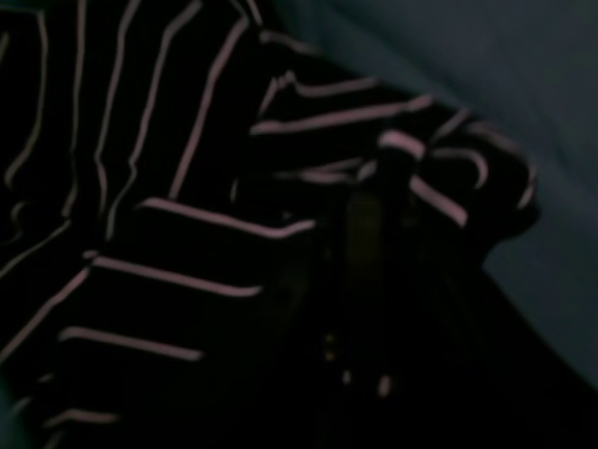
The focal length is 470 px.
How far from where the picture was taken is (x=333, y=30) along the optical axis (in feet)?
0.949

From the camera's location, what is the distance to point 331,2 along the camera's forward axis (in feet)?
0.962

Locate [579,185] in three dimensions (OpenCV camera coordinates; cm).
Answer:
(14.9, -2.1, 22.6)

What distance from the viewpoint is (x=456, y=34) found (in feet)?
0.873

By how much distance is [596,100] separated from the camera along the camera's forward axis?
23.6 cm

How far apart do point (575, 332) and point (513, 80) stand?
14.2 cm

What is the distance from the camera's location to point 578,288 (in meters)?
0.213

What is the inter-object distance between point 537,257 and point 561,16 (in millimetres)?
144

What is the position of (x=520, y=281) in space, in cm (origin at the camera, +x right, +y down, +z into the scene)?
(11.3, 2.9, 22.2)

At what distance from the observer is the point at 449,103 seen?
25.7cm

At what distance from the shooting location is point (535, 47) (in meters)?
0.253

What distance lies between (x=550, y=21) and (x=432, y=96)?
0.082 m

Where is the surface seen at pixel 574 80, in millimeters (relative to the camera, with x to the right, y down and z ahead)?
(154, -81, 242)

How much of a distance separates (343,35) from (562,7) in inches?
5.12

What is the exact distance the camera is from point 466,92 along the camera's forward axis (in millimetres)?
256

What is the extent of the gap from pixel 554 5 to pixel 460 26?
0.056 m

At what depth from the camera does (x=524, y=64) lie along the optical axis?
9.89 inches

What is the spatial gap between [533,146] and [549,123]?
1.6 cm
